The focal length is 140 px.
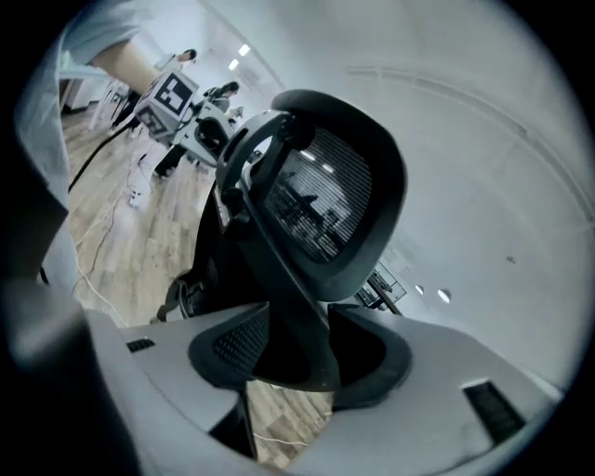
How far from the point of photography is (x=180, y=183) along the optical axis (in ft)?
5.433

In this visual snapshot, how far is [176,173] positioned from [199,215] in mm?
965

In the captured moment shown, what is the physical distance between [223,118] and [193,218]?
5.499 ft

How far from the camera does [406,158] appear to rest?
2136 mm

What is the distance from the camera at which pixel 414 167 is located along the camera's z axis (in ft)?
6.967

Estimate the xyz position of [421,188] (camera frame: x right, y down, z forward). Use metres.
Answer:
(2.559, -0.978, 2.273)

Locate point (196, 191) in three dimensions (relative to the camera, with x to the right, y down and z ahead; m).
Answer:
(-1.615, -0.700, 1.876)

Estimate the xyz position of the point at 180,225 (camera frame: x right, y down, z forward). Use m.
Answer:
(-1.258, -0.104, 1.234)

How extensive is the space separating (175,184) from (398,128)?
3.718 meters

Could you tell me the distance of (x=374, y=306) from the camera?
1.219 meters

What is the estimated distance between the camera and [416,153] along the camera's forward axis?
1860 mm

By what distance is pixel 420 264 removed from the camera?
12.308ft

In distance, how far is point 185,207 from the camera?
1459 millimetres

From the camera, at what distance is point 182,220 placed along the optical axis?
1298 mm

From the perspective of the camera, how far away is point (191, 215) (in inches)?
57.60
